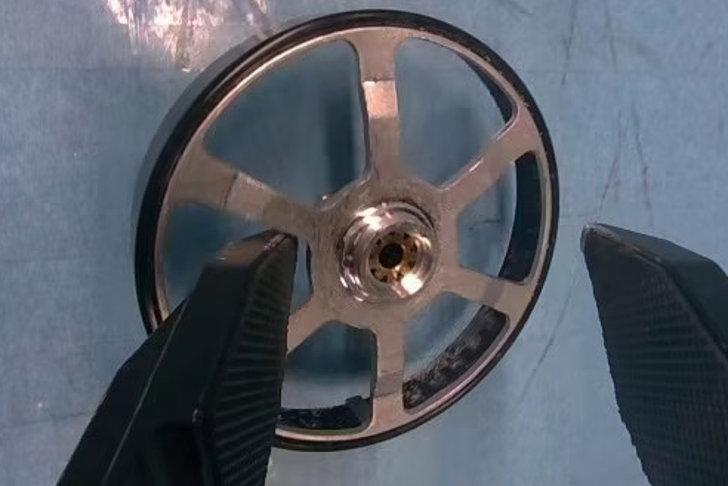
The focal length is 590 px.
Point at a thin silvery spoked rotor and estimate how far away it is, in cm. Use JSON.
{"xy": [383, 239], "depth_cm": 11.1}
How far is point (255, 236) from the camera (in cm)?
9.6
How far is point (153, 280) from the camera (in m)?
0.107
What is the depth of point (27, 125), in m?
0.111
